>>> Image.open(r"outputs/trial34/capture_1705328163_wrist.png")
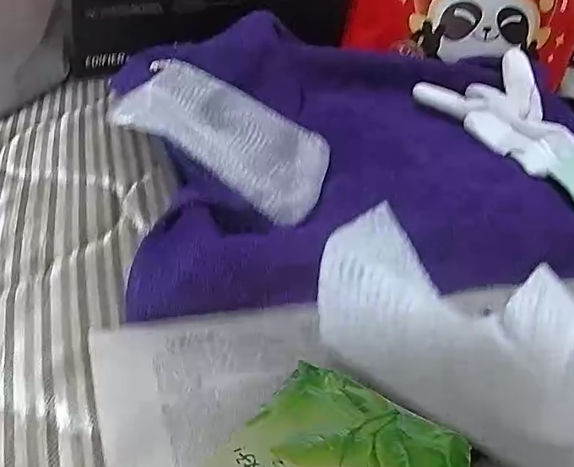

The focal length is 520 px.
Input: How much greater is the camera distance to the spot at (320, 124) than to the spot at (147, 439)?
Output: 0.177 m
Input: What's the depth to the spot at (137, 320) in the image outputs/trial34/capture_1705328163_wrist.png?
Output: 0.183 m
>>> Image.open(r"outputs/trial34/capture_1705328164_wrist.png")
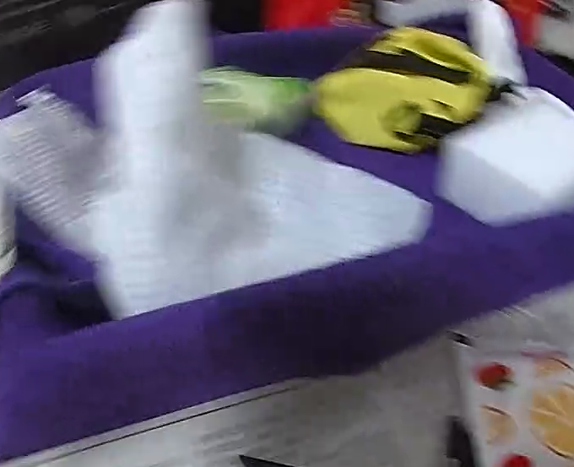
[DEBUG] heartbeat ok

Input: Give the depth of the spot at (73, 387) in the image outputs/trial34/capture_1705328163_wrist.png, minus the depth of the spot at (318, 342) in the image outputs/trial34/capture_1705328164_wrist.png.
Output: 0.027 m
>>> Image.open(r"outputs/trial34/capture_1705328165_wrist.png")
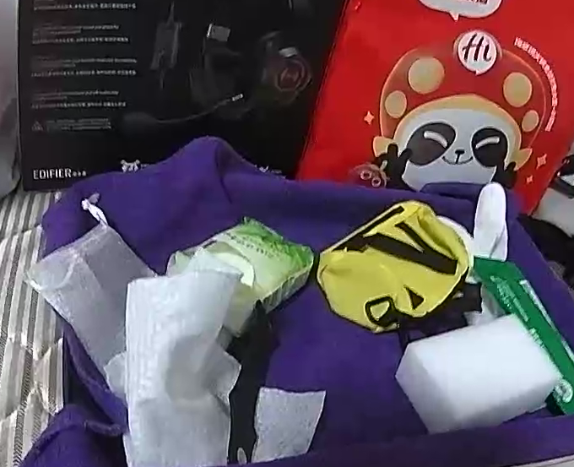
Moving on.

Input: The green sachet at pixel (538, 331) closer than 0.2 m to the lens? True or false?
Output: False
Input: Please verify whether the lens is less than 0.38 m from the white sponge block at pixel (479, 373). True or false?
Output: True
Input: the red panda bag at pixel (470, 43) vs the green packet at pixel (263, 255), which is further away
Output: The red panda bag
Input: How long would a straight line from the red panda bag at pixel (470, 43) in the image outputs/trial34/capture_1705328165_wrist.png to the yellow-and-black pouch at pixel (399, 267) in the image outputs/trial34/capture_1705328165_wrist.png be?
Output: 0.186 m
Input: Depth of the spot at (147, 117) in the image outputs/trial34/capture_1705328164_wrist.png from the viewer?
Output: 0.139 m
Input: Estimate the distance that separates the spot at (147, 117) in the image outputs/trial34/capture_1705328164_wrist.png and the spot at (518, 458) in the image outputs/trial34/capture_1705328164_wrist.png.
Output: 0.142 m
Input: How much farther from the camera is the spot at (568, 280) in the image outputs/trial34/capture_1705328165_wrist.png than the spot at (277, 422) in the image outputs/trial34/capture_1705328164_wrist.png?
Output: 0.286 m
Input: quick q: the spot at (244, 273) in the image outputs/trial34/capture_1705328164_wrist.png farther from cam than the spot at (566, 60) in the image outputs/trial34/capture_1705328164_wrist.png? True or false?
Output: False
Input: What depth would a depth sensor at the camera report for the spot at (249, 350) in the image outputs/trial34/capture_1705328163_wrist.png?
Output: 0.185 m
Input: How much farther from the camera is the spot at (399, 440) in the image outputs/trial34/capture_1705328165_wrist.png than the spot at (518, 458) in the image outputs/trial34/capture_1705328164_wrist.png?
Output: 0.073 m
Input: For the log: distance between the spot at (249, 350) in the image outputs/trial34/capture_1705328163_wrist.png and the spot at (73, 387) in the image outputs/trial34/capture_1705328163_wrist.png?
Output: 0.066 m
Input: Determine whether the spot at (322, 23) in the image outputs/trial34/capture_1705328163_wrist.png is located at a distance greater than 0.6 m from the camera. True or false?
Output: False
